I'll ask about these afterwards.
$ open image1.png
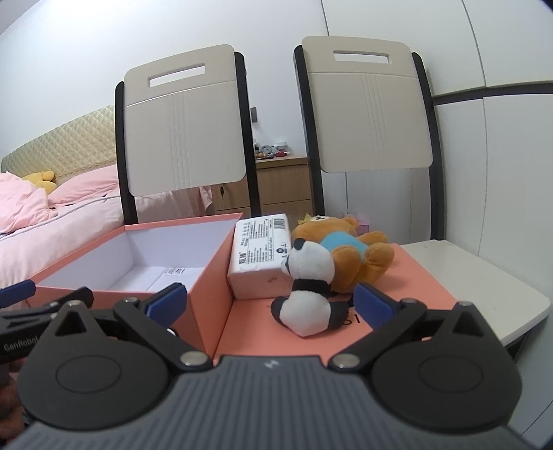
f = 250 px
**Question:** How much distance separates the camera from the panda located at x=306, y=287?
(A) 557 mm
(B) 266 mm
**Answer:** (B) 266 mm

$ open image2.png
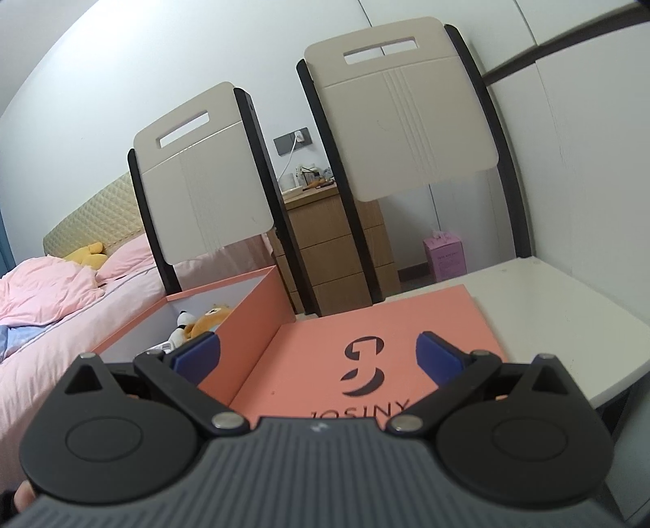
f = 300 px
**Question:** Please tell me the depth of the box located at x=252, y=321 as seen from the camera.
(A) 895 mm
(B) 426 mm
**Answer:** (B) 426 mm

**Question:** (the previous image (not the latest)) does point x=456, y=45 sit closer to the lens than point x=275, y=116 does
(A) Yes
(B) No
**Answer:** (A) Yes

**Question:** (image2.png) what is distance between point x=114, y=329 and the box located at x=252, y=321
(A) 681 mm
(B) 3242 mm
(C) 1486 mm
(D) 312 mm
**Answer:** (D) 312 mm

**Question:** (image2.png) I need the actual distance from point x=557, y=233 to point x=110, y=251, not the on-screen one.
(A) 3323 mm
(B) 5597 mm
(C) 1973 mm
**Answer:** (C) 1973 mm

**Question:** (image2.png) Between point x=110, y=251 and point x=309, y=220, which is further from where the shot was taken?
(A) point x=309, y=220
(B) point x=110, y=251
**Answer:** (B) point x=110, y=251

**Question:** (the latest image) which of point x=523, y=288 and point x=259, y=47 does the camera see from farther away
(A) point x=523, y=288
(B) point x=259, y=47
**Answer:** (B) point x=259, y=47

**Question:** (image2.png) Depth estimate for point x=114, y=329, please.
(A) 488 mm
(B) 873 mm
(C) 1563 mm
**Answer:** (A) 488 mm

